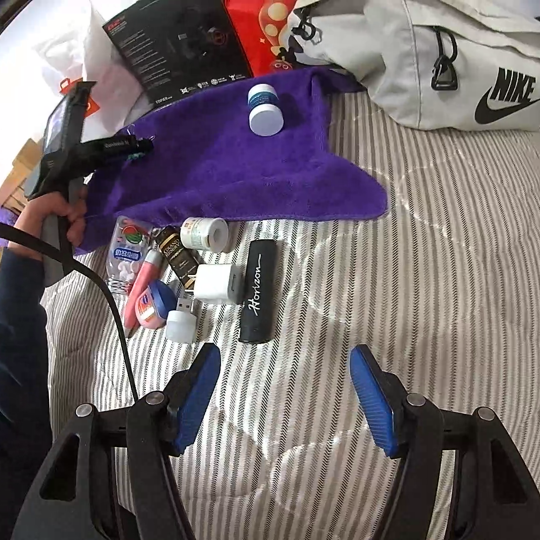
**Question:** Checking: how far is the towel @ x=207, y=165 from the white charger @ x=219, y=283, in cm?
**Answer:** 15.6 centimeters

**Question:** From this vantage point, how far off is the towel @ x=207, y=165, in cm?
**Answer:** 25.2 centimeters

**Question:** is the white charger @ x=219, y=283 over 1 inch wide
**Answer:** Yes

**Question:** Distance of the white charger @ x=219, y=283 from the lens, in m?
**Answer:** 0.176 meters

